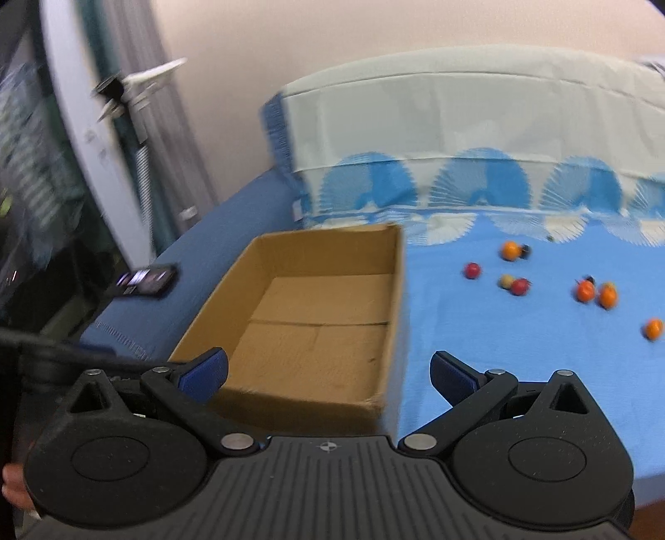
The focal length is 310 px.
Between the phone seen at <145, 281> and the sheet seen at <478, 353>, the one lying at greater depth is the phone.
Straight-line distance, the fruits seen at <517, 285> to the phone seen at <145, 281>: 64.6cm.
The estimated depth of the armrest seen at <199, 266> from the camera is 53.2cm.
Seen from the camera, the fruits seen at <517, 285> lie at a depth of 45.4cm.
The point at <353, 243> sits 56.5cm from the camera.
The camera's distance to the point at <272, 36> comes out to 76.2cm.
